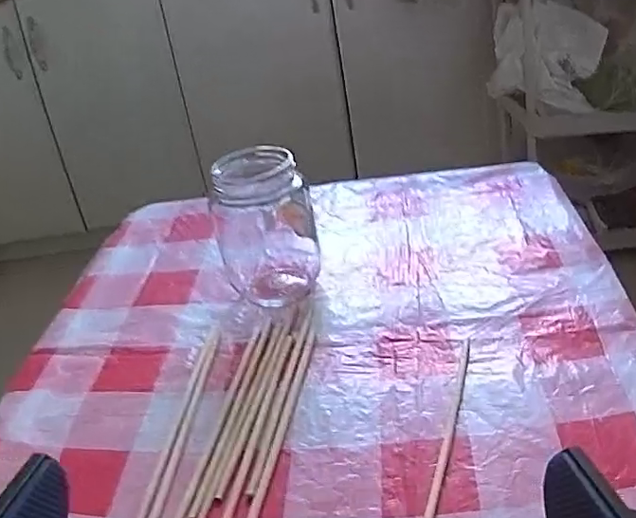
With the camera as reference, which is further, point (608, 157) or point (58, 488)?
point (608, 157)

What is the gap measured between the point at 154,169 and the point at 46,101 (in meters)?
0.332

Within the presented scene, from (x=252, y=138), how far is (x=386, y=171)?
12.70 inches

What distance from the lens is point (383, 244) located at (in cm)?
54.7

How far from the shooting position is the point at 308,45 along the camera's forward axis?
1219mm

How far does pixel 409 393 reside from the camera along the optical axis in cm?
37.9

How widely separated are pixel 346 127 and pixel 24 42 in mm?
817

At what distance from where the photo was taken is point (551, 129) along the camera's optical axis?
1.021 metres

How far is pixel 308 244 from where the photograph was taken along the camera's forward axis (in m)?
0.479

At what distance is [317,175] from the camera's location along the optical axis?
4.552 ft

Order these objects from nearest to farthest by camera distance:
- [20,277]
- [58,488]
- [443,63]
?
1. [58,488]
2. [443,63]
3. [20,277]

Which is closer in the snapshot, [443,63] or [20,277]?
[443,63]

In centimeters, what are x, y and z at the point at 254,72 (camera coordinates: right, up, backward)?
(-14.1, 42.0, -126.3)

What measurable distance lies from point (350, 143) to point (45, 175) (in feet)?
2.642

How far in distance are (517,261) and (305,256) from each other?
0.184 meters

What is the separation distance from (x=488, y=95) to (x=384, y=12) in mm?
282

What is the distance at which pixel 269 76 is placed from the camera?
4.140ft

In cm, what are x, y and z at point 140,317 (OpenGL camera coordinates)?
(-15.8, -5.1, -50.2)

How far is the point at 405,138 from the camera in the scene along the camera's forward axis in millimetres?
1312

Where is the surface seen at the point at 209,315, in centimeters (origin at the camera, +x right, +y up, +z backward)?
(-9.2, -4.8, -49.2)

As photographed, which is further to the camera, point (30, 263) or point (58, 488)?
point (30, 263)

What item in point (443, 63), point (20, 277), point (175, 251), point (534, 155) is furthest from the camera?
point (20, 277)

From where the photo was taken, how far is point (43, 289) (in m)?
1.425
